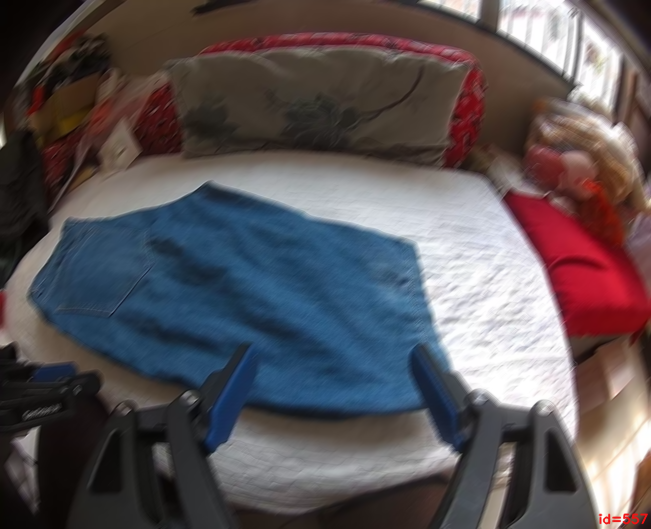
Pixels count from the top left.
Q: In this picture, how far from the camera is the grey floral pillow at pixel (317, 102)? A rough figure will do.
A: About 41 centimetres.
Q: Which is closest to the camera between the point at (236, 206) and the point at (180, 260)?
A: The point at (180, 260).
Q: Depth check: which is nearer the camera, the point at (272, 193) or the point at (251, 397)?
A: The point at (251, 397).
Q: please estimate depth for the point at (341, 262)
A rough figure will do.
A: About 27 centimetres.
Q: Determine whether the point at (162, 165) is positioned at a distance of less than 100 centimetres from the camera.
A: Yes.
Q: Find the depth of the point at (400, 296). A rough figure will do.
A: About 25 centimetres.
